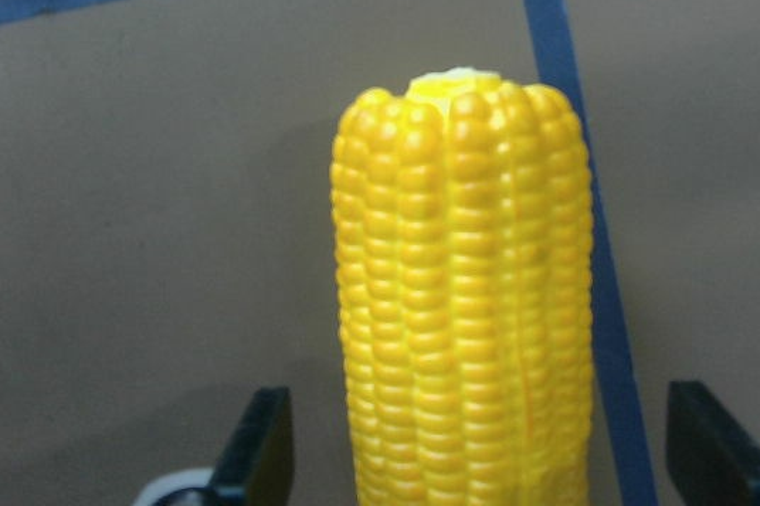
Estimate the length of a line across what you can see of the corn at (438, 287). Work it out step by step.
True size ~ 4.8 cm
Edges: (338, 287), (589, 287)
Apparent size = 589 - 338 = 251 px
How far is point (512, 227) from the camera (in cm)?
11.3
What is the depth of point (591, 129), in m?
0.160
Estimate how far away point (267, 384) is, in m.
0.158
